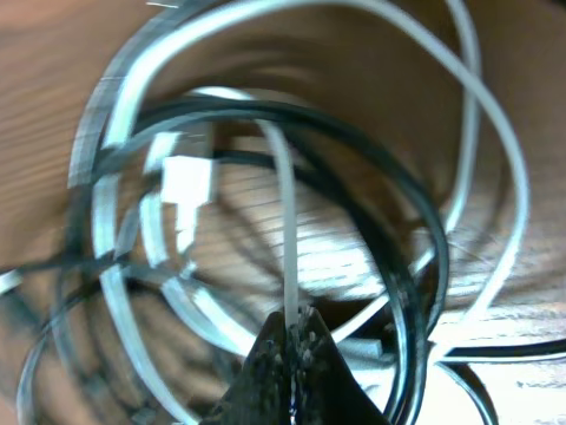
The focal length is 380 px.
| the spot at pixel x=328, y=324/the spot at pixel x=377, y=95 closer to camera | the spot at pixel x=377, y=95 |
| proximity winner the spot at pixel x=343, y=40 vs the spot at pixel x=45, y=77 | the spot at pixel x=343, y=40 |
